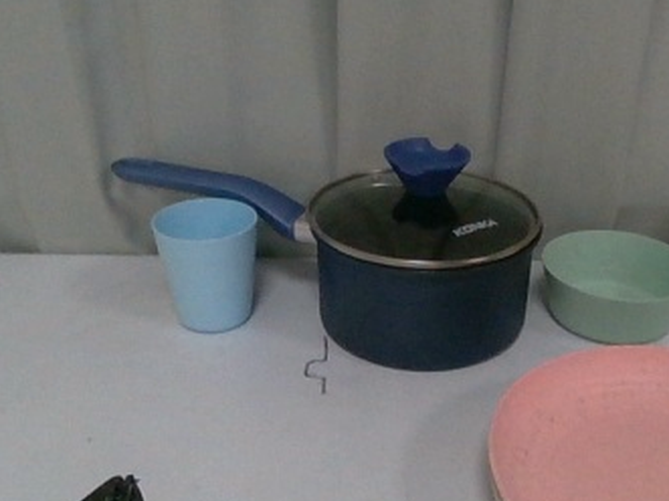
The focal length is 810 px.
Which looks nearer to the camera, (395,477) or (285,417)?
(395,477)

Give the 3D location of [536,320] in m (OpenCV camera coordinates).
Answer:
(0.159, 0.055, 0.625)

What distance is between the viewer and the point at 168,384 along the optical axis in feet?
1.822

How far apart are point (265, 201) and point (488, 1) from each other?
0.713ft

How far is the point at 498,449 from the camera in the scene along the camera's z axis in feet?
1.446

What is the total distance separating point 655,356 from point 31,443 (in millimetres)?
403

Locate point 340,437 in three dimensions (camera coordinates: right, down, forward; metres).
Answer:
(0.004, 0.117, 0.499)

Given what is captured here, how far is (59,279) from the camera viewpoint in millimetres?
691

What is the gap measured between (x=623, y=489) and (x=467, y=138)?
1.012 ft

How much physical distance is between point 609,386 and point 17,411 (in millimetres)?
387

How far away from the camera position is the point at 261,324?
626mm

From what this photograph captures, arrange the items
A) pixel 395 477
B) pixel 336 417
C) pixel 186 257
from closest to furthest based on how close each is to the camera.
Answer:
pixel 395 477 → pixel 336 417 → pixel 186 257

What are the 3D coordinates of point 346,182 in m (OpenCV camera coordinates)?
(0.010, -0.051, 0.629)

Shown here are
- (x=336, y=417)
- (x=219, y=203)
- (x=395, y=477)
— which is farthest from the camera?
(x=219, y=203)

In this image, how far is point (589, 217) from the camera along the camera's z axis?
680 millimetres

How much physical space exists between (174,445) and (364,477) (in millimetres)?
121

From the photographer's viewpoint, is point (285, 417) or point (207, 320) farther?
point (207, 320)

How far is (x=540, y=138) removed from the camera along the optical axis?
64.1 centimetres

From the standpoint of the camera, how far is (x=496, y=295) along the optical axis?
0.546m

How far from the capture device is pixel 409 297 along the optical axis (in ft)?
1.741

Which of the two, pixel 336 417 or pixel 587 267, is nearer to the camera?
pixel 336 417

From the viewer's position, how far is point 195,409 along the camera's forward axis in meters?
0.529

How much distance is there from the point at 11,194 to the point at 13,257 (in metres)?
0.065
